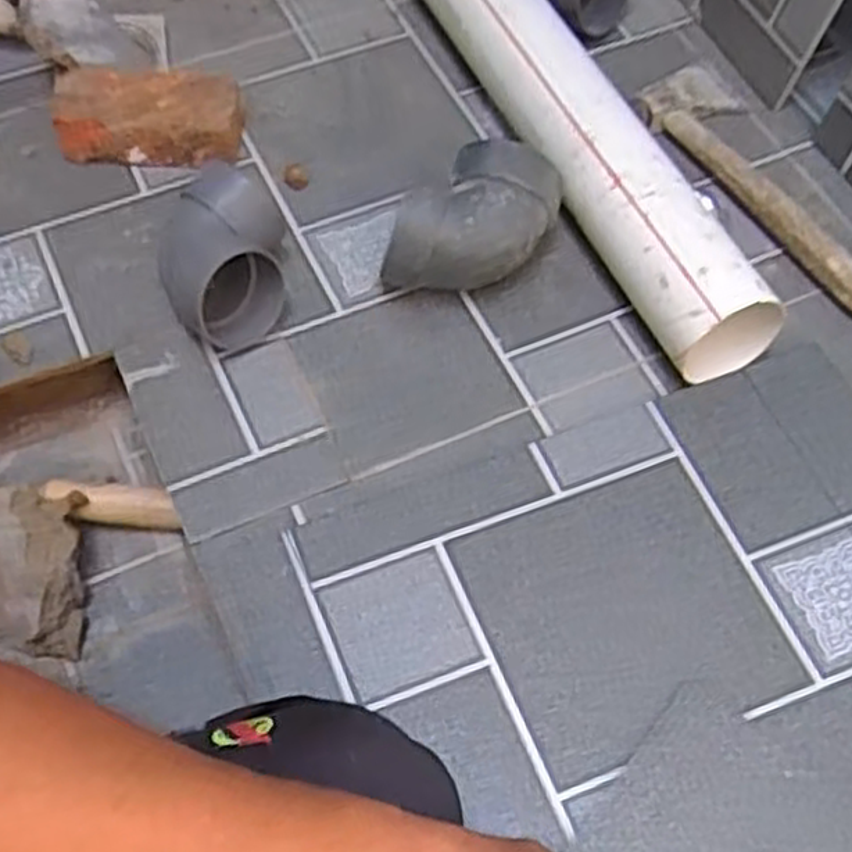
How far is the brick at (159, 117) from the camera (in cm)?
88.0
